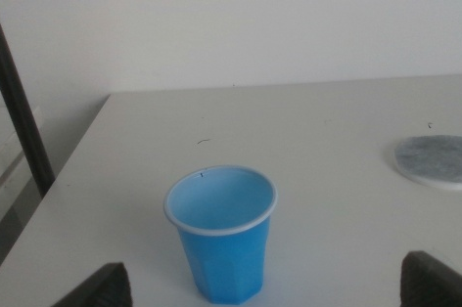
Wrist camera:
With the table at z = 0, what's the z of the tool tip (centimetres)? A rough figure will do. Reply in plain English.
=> The drop is 15 cm.
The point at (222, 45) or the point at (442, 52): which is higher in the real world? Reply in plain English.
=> It's the point at (222, 45).
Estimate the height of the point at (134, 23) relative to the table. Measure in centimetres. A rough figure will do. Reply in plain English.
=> It's 10 cm up.
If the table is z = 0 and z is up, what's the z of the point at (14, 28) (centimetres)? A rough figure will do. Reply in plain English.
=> It's 10 cm up.
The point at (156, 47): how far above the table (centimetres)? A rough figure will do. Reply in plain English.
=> Its height is 6 cm.
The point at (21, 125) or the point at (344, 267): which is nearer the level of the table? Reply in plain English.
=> It's the point at (344, 267).
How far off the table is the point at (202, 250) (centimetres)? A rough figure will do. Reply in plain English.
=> Its height is 6 cm.
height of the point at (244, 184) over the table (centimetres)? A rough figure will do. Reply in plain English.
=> Its height is 7 cm.
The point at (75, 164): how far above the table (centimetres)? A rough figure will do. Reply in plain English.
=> It's 0 cm up.
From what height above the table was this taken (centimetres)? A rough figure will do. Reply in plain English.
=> It's 25 cm up.
